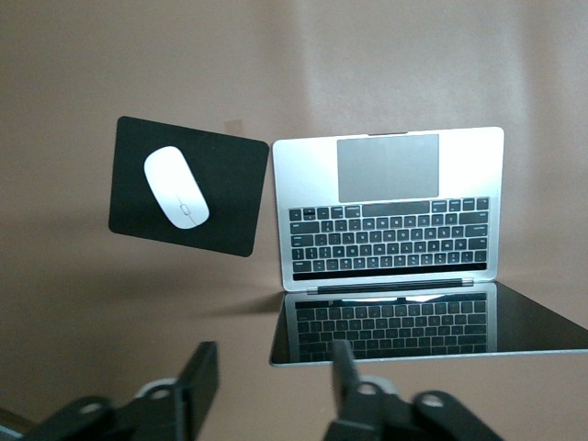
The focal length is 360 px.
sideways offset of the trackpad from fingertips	Right: 12.1 cm
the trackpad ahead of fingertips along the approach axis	31.7 cm
